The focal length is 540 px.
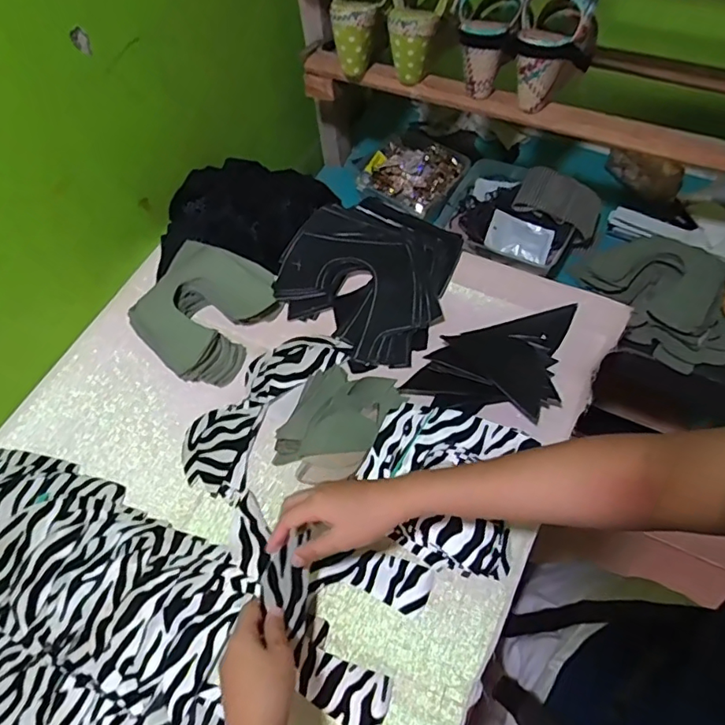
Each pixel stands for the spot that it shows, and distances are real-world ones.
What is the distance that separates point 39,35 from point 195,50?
9.08 inches

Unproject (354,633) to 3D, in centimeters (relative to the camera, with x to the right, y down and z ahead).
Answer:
(-0.8, 26.2, 52.0)

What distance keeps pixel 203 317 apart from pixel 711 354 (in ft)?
2.33

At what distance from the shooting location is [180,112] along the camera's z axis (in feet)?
2.38

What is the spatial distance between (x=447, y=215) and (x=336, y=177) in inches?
9.12

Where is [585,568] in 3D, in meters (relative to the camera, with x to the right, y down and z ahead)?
(0.259, 0.240, 0.627)

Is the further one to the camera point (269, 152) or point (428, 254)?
point (269, 152)

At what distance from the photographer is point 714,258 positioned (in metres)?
0.82

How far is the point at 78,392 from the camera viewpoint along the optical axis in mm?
669

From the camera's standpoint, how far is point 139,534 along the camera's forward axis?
568mm

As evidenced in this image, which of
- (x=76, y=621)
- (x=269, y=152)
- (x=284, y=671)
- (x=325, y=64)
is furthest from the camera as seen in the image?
(x=269, y=152)

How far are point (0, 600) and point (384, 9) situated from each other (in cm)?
85.5

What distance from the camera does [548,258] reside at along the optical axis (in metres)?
0.82

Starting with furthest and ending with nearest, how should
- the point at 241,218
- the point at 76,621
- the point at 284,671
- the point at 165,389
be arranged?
the point at 241,218
the point at 165,389
the point at 76,621
the point at 284,671

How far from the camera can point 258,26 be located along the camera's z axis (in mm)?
791

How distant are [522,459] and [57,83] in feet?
1.97

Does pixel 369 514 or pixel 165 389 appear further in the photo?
pixel 165 389

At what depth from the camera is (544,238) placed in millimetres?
831

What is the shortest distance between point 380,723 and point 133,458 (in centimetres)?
37.9

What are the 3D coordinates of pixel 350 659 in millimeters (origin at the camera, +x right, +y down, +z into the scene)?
(-12, 280, 508)

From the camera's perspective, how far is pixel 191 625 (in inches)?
20.39

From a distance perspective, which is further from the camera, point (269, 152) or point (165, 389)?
point (269, 152)

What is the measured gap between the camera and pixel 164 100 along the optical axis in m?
0.70
